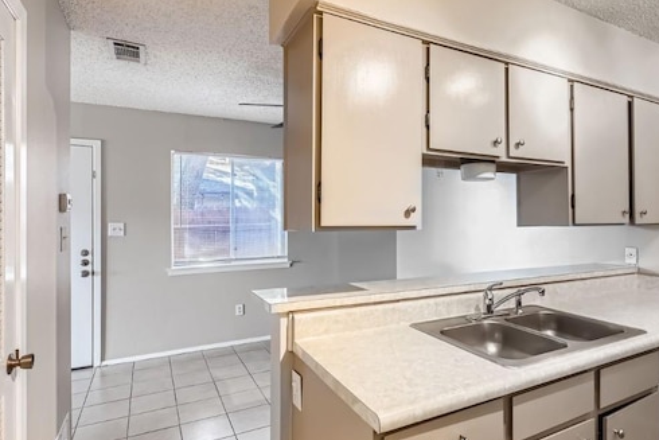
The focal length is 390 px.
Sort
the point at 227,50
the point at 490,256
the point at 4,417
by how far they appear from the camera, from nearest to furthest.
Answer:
the point at 4,417
the point at 227,50
the point at 490,256

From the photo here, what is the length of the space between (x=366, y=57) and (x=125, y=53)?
186cm

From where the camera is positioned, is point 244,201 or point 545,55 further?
point 244,201

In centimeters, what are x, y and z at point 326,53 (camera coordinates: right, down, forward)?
(-1, -59, 139)

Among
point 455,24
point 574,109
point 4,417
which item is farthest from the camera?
point 574,109

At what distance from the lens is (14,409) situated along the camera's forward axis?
139 centimetres

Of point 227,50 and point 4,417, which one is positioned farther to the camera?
point 227,50

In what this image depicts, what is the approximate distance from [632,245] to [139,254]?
414cm

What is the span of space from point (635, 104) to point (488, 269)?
1.58 metres

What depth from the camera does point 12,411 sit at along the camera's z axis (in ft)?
4.51

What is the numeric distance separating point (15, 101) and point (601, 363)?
7.29 feet

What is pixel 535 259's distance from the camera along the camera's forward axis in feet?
9.42

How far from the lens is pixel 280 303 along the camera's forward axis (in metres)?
1.49

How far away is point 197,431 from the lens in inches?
102

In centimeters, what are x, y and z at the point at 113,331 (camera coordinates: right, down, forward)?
(-202, 105, 383)

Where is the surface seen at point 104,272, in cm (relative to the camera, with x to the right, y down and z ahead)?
(-209, 49, 380)

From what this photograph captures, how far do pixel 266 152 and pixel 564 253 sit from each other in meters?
3.08

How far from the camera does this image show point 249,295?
4.33 metres

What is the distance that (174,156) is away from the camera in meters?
4.06

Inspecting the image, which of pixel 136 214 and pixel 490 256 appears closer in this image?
pixel 490 256

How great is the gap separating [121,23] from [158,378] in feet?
9.08

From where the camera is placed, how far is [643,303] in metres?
2.06

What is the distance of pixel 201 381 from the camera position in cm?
338
